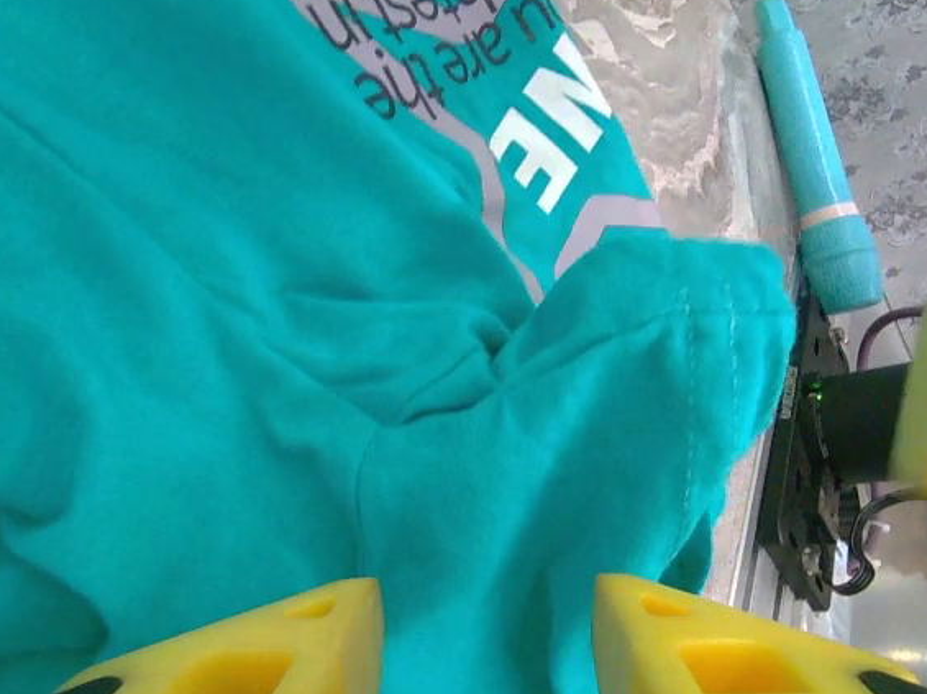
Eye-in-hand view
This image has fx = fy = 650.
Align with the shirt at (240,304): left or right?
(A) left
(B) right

A

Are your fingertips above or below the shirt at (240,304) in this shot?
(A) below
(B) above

A

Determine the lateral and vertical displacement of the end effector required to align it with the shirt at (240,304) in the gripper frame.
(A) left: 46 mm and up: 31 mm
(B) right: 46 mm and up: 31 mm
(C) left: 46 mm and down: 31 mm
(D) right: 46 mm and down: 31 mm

A

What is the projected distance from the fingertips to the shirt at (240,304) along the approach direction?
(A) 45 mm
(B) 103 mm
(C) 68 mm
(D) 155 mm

A

